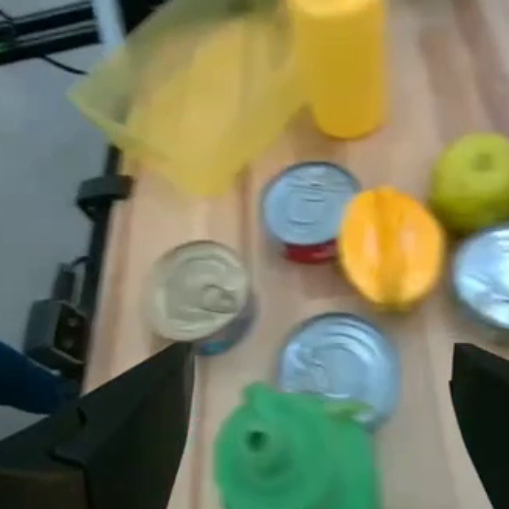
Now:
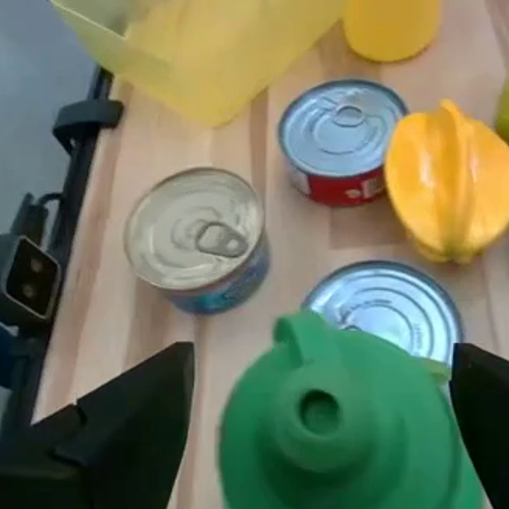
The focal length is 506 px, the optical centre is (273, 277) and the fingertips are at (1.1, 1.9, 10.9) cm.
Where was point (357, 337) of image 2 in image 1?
[290, 399]
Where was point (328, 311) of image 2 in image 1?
[300, 354]
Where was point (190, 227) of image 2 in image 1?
[192, 289]
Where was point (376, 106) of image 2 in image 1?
[336, 183]
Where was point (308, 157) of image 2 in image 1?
[282, 227]
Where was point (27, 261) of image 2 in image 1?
[65, 320]
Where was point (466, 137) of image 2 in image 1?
[398, 215]
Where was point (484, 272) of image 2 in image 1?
[422, 317]
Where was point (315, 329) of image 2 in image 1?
[265, 394]
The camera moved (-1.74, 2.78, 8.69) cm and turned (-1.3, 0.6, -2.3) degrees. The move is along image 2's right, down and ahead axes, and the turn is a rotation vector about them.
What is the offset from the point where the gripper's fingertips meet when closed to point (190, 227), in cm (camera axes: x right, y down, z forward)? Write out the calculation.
Same point in image 1: (192, 289)
Lens distortion: small
With the camera's turn undone = (192, 289) rotated by (1.3, -0.6, 2.3) degrees = (186, 274)
Parallax in y = 274 − 227 = 47 px
Pixels from centre = 274 − 277 = -3 px
Depth = (focal length × move down − pixels from centre × move ahead) ÷ parallax = (506 × 2.78 − (-3) × 8.69) ÷ 47 = (1406.68 − (-26.07)) ÷ 47 = 1432.75 ÷ 47 = 30.5 cm
Right of the camera = (x − centre x) × depth ÷ focal length = (190 − 273) × 30.5 ÷ 506 = -5.0 cm
Down from the camera = (y − centre y) × depth ÷ focal length = (227 − 277) × 30.5 ÷ 506 = -3.0 cm
From the fingertips = (right, down, depth) − fingertips = (-5.0, -3.0, 30.5) − (1.1, 1.9, 10.9) = (-6.1, -4.9, 19.6) cm
Is that point where the fingertips would close? no
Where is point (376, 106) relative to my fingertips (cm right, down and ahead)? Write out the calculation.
Same point in image 1: (336, 183)
Lens distortion: small
With the camera's turn undone = (336, 183) rotated by (1.3, -0.6, 2.3) degrees = (335, 174)
Parallax in y = 174 − 106 = 68 px
Pixels from centre = 174 − 277 = -103 px
Depth = (focal length × move down − pixels from centre × move ahead) ÷ parallax = (506 × 2.78 − (-103) × 8.69) ÷ 68 = (1406.68 − (-895.07)) ÷ 68 = 2301.75 ÷ 68 = 33.8 cm
Right of the camera = (x − centre x) × depth ÷ focal length = (376 − 273) × 33.8 ÷ 506 = 6.9 cm
Down from the camera = (y − centre y) × depth ÷ focal length = (106 − 277) × 33.8 ÷ 506 = -11.4 cm
From the fingertips = (right, down, depth) − fingertips = (6.9, -11.4, 33.8) − (1.1, 1.9, 10.9) = (5.8, -13.3, 22.9) cm
Is that point where the fingertips would close? no
